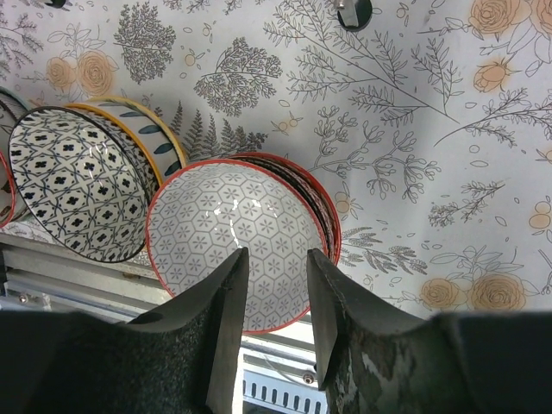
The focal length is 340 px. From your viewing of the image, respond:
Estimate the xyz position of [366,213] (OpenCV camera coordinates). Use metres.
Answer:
(0.070, 0.002, 0.271)

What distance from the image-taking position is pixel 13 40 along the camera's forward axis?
0.321m

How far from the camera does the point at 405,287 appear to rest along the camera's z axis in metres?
0.277

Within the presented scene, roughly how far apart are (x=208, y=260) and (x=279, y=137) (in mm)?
113

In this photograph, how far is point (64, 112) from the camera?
0.202 metres

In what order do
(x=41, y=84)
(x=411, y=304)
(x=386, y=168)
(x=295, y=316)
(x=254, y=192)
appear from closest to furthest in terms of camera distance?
1. (x=295, y=316)
2. (x=254, y=192)
3. (x=386, y=168)
4. (x=411, y=304)
5. (x=41, y=84)

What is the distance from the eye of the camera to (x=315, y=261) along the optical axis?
12.2 cm

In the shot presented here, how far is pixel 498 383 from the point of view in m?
0.030

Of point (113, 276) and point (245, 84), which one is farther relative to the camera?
point (113, 276)

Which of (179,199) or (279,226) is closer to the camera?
(179,199)

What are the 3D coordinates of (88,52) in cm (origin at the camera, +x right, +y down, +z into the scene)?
(-17.3, -14.4, 30.3)

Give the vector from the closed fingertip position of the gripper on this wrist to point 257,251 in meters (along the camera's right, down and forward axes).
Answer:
(-0.016, 0.012, 0.105)

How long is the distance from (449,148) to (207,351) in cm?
23.5

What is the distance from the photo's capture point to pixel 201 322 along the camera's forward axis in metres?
0.071

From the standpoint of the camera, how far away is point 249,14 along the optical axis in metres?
0.257

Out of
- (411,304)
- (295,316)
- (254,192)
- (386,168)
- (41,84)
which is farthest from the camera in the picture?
(41,84)

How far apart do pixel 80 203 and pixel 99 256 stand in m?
0.052

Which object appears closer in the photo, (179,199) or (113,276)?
(179,199)

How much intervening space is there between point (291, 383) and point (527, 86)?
315mm

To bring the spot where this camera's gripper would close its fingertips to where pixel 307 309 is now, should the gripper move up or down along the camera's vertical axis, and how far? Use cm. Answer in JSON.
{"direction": "down", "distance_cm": 4.1}

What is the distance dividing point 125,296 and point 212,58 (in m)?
0.262

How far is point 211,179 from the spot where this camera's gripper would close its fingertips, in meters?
0.090

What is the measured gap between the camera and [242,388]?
1.150ft

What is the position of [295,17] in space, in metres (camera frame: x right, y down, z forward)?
(0.012, -0.144, 0.249)

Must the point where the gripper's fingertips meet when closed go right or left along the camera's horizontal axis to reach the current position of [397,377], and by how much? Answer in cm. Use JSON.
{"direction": "right", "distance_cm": 1.6}

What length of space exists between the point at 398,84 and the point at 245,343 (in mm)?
271

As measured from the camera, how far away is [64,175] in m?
0.265
